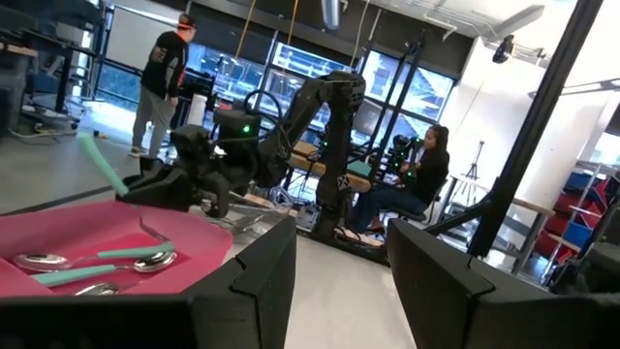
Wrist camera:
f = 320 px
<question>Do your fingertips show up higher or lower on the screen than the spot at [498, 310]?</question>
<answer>In the picture, the fingertips appear higher than the spot at [498, 310].</answer>
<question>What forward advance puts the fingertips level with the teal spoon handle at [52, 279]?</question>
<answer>Estimated 7.7 in.</answer>
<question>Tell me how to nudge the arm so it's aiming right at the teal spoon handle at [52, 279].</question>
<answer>12.1 in left and 6.9 in down, then it's aligned.</answer>
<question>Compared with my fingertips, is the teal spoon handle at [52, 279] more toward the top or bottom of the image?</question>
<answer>The teal spoon handle at [52, 279] is nearer the bottom of the image than the fingertips.</answer>
